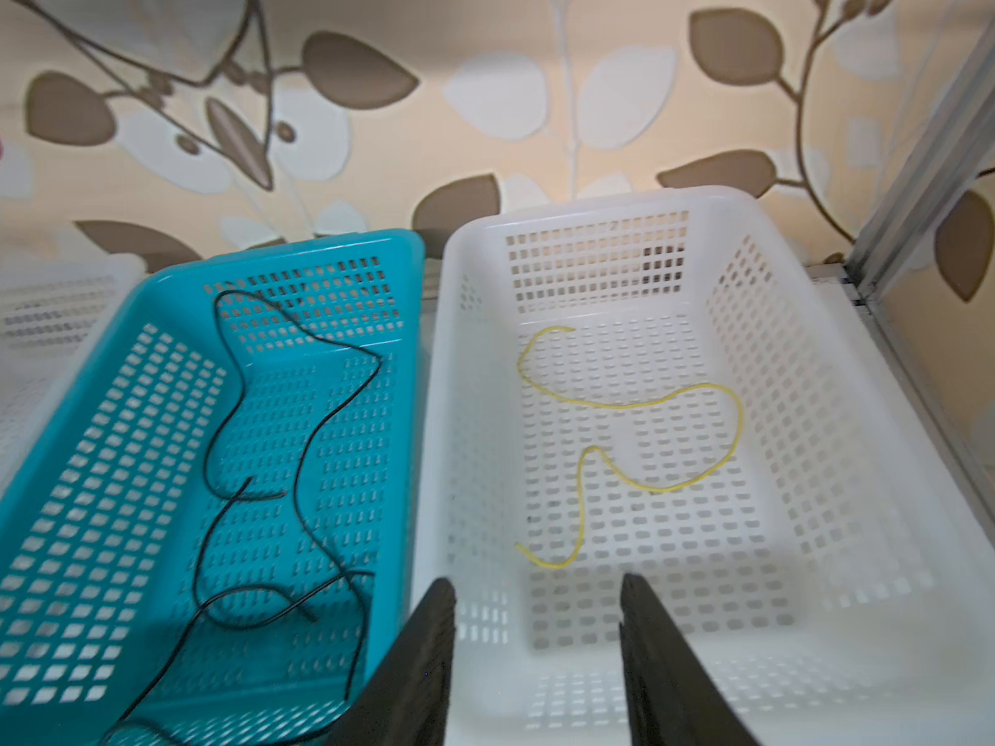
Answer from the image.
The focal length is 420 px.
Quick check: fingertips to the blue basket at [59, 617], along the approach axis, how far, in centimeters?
11.0 cm

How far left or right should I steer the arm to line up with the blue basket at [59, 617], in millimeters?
left: 301 mm

